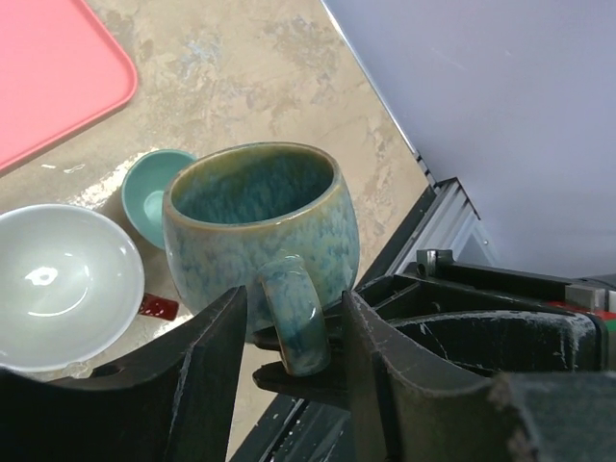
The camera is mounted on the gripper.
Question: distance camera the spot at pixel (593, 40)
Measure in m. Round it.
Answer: 0.43 m

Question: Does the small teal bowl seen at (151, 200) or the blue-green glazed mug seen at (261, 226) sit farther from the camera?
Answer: the small teal bowl

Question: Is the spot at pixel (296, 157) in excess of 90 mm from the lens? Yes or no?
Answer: yes

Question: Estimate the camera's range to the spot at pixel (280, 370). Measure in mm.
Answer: 164 mm

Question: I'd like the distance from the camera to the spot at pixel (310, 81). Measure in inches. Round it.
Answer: 20 in

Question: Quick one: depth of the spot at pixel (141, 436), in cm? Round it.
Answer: 5 cm

